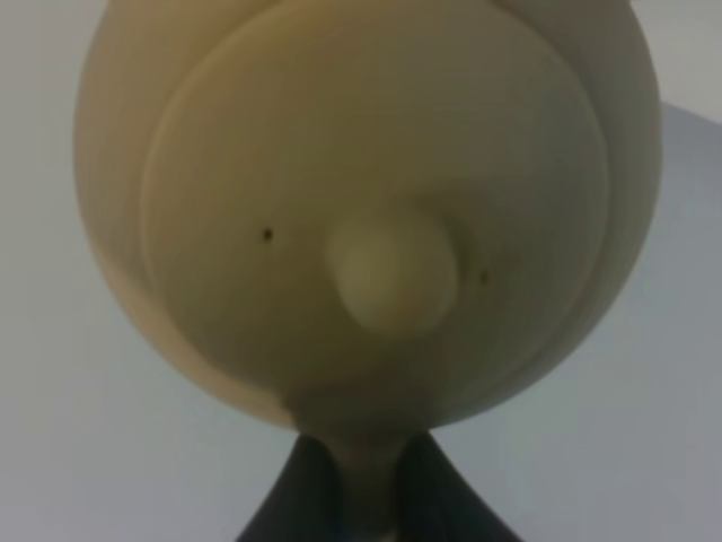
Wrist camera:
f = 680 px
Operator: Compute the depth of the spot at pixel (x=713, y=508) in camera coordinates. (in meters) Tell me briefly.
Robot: Roughly 0.280 meters.
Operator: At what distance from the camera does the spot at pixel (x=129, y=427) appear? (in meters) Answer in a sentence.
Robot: The spot at pixel (x=129, y=427) sits about 0.246 meters away.
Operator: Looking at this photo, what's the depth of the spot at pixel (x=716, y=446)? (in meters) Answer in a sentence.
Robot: I'd estimate 0.273 meters.
